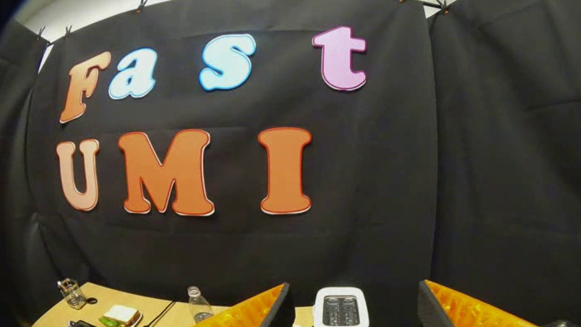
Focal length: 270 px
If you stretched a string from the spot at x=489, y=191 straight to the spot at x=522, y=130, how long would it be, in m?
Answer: approx. 0.21 meters
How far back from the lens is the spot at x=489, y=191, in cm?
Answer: approx. 57 centimeters
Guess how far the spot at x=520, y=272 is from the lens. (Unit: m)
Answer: approx. 0.42 meters
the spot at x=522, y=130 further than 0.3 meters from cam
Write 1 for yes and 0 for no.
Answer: 1
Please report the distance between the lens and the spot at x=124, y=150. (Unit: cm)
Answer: approx. 86 centimeters
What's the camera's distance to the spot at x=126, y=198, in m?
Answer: approx. 0.86 meters
